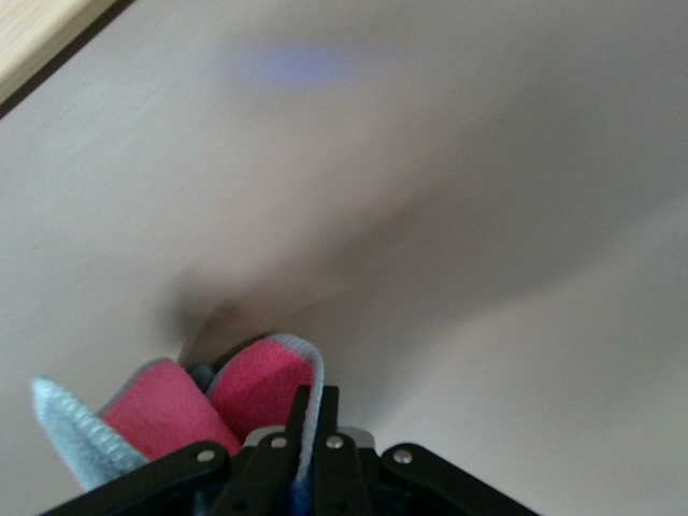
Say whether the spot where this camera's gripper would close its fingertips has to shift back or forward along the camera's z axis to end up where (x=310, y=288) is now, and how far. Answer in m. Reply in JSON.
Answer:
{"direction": "forward", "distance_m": 0.023}

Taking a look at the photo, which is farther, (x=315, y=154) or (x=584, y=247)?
(x=584, y=247)

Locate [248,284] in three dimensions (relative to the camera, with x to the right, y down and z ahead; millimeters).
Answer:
(-43, 11, 184)

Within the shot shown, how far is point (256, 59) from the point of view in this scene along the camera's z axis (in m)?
0.147

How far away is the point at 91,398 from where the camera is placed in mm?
202

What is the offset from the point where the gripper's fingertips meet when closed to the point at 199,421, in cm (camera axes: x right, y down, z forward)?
(-4.3, -0.1, -1.3)

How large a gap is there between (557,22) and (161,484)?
19.2 centimetres

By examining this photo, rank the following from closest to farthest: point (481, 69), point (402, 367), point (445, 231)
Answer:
point (481, 69) → point (445, 231) → point (402, 367)

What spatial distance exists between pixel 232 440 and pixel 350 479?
2.97 inches

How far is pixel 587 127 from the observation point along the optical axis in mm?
167

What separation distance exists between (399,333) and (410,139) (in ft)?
0.301

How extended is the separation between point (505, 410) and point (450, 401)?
34mm

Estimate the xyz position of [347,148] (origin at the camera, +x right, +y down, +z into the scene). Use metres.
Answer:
(0.000, -0.043, 0.163)

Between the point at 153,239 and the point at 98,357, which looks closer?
the point at 153,239

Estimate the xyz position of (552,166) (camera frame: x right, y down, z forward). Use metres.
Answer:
(0.086, -0.039, 0.173)

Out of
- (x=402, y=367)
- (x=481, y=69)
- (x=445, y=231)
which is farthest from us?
(x=402, y=367)

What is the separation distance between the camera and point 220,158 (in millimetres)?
160

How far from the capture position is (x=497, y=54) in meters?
0.153

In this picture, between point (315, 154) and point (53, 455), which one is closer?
point (315, 154)

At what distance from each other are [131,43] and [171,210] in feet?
0.197

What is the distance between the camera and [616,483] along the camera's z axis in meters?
0.265

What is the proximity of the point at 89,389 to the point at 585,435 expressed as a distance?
273 millimetres

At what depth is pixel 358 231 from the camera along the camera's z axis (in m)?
0.178

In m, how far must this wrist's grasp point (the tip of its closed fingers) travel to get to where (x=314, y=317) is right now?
0.045

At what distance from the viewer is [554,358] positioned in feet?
0.711

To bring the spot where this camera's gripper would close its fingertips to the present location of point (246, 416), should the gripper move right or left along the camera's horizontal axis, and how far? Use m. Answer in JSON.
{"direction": "left", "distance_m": 0.029}

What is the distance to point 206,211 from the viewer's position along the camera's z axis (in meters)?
0.168
